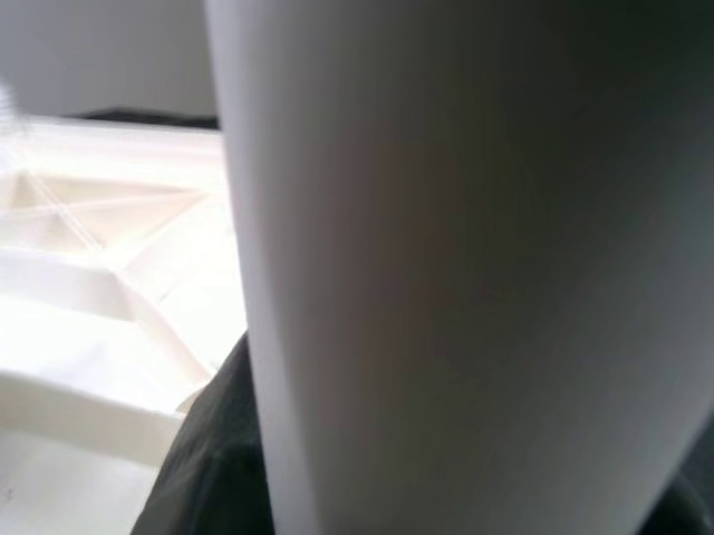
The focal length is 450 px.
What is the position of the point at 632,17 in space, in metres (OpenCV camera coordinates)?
(0.019, -0.017, 0.032)

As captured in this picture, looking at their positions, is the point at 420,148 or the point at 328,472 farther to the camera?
the point at 328,472

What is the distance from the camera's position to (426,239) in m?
0.041

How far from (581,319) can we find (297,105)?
3.5cm

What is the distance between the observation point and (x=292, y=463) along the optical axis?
0.064 m

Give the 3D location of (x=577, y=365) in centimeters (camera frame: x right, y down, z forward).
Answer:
(2.4, 1.1, 4.9)

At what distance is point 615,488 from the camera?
2.45 inches

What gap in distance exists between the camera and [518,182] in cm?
3.7

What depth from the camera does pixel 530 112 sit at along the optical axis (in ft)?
0.114

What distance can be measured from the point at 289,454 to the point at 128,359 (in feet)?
0.519

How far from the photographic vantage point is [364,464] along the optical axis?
0.200 ft

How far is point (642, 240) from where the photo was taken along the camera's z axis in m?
0.040

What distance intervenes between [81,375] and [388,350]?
18.3 centimetres

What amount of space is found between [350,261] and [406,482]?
0.035 metres

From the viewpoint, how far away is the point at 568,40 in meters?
0.033

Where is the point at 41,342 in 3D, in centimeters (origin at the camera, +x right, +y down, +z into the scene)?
(-14.0, 3.6, 20.0)

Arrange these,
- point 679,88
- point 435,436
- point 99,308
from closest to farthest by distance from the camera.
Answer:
point 679,88
point 435,436
point 99,308

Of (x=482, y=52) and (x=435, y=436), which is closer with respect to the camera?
(x=482, y=52)

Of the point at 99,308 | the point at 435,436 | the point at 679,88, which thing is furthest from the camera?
the point at 99,308

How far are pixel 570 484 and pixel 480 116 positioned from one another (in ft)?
0.171

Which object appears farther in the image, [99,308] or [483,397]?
[99,308]

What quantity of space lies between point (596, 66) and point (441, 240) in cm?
1.8

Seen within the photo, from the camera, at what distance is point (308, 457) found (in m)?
0.063
